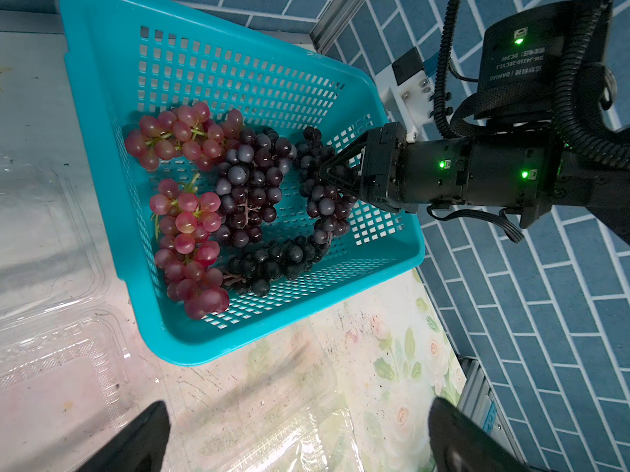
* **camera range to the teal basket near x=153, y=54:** 22.9 cm.
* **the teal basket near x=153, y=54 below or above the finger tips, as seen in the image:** Above.
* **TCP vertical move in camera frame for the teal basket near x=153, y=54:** Up.
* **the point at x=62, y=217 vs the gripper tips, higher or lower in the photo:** Higher.
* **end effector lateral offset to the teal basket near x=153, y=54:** Left: 12.6 cm.
